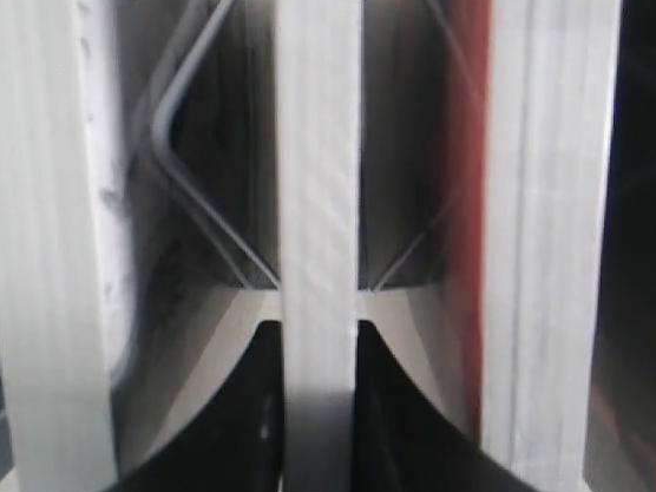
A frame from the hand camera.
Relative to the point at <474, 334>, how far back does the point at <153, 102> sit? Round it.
2 centimetres
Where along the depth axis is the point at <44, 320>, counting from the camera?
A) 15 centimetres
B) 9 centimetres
B) 9 centimetres
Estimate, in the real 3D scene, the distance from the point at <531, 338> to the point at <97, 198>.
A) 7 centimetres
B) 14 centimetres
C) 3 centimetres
A) 7 centimetres
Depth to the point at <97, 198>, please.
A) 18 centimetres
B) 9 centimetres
B) 9 centimetres
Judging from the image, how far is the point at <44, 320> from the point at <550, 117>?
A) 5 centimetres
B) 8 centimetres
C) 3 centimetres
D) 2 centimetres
B) 8 centimetres
